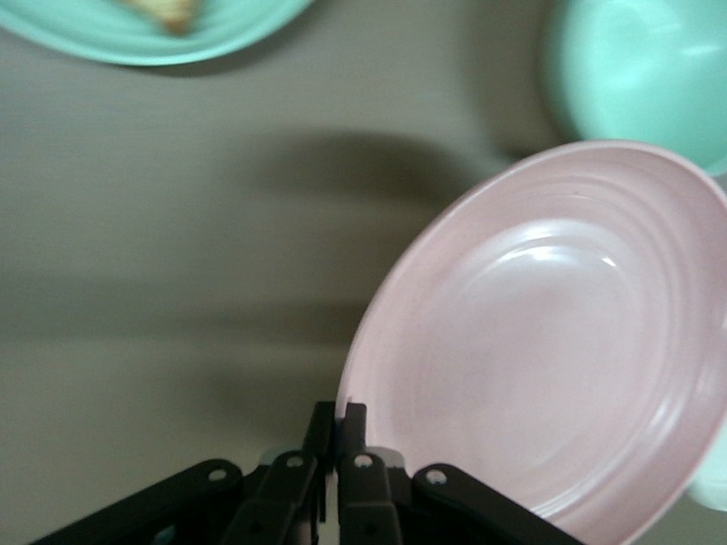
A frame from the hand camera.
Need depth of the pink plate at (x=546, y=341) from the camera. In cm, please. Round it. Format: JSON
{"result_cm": 20}
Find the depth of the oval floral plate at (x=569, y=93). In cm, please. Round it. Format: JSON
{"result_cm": null}
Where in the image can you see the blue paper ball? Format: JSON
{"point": null}
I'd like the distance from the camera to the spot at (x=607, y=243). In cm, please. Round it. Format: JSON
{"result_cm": 19}
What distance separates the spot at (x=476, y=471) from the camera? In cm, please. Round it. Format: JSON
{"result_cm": 21}
